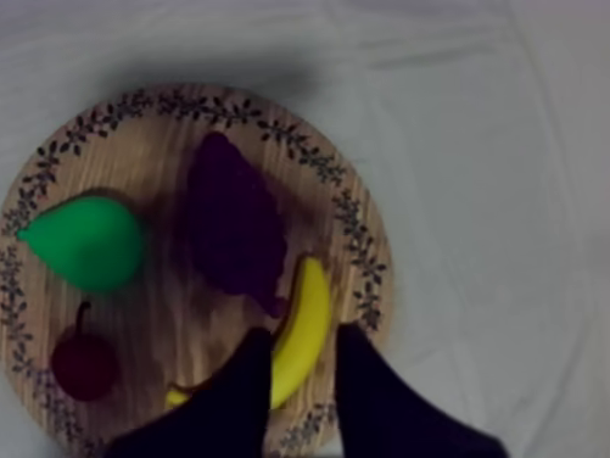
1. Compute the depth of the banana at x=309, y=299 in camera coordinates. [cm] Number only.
32.5
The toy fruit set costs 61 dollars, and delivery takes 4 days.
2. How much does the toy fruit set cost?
The toy fruit set costs 61 dollars.
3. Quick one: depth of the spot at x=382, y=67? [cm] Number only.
37.2
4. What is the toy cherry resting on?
The patterned wooden plate
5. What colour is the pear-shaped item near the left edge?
Green
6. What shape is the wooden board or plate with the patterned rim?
It is round.
